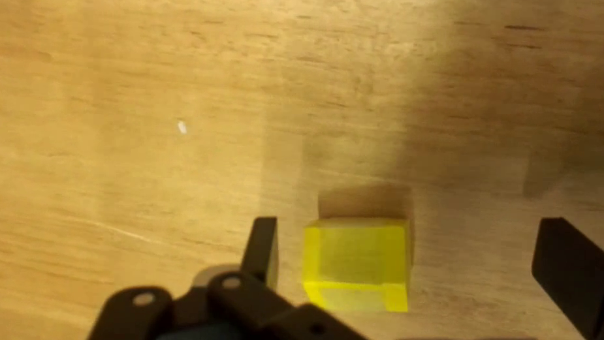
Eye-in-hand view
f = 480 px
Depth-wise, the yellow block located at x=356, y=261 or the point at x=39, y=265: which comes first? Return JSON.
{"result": "yellow block located at x=356, y=261"}
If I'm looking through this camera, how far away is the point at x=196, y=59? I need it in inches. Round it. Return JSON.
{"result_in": 8}
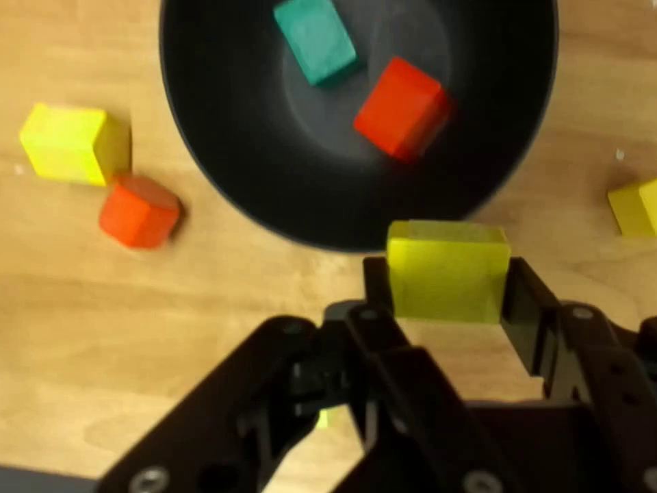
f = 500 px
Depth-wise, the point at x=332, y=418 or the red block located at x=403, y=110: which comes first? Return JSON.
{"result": "red block located at x=403, y=110"}
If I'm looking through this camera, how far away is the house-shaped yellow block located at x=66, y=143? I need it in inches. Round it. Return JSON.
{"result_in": 11}
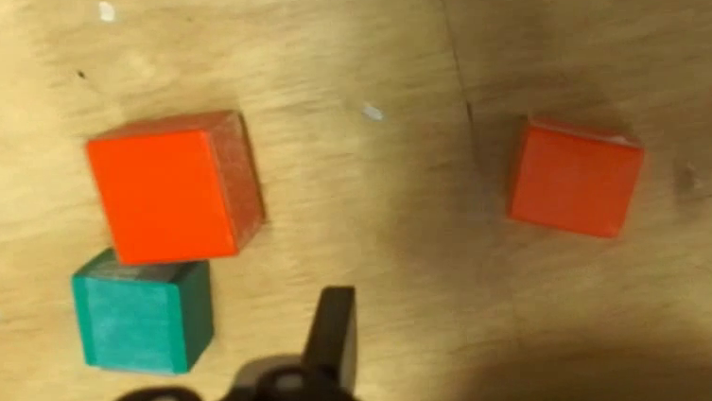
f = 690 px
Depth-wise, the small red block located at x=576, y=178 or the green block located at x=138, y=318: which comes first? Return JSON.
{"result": "small red block"}
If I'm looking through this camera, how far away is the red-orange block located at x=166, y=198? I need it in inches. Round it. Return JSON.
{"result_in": 8}
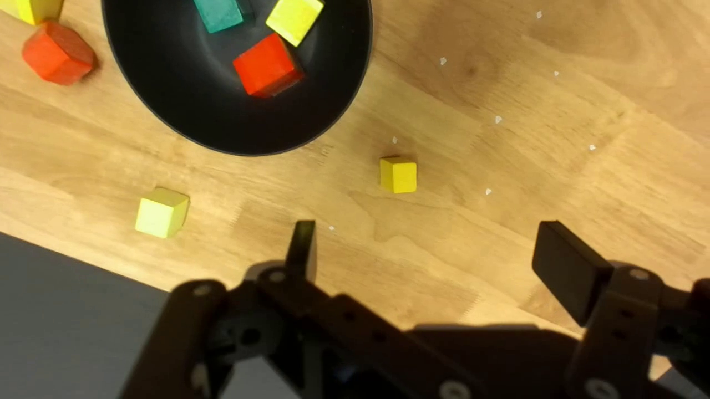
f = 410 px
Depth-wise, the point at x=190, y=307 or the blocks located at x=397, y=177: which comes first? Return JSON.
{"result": "point at x=190, y=307"}
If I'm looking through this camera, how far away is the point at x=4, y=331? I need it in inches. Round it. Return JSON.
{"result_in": 18}
